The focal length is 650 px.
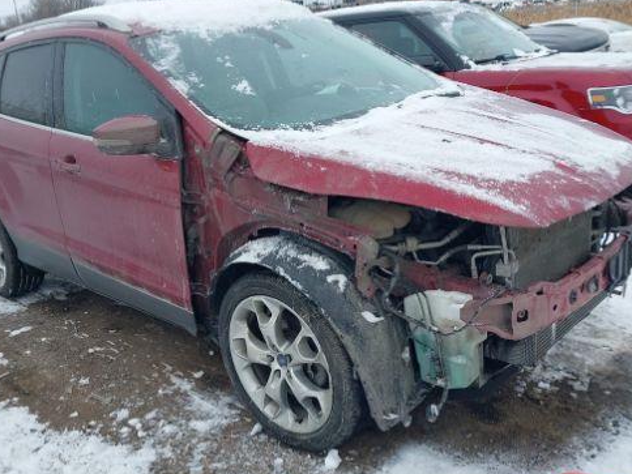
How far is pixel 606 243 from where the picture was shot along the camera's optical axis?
9.88ft

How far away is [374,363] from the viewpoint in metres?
2.42

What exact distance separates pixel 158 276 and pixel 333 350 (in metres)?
1.14

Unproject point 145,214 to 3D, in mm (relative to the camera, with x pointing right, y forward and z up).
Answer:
(-834, 3118, 108)

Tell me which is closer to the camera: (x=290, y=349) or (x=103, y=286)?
(x=290, y=349)

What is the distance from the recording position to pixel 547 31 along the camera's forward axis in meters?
8.03

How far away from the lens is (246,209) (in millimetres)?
2778

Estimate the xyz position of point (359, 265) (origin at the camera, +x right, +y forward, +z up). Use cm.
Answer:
(16, 240, -11)

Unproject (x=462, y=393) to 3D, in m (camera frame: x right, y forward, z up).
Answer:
(0.61, 2.75, -0.65)

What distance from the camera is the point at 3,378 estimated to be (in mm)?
3552

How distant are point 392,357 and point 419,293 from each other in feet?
0.87

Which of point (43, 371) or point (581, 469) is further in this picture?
point (43, 371)

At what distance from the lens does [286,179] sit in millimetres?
2532

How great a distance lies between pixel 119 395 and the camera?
3.30 meters

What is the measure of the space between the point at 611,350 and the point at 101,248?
2.75 meters

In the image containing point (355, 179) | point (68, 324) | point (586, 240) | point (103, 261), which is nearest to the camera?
point (355, 179)

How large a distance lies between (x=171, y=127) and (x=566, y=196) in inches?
66.6

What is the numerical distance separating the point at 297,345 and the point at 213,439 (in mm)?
648

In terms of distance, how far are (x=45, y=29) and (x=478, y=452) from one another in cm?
331

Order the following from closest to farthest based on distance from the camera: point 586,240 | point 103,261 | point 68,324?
point 586,240, point 103,261, point 68,324

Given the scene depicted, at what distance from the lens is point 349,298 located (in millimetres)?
2435

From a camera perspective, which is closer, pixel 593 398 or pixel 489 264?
pixel 489 264

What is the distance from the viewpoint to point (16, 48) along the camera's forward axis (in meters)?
3.99
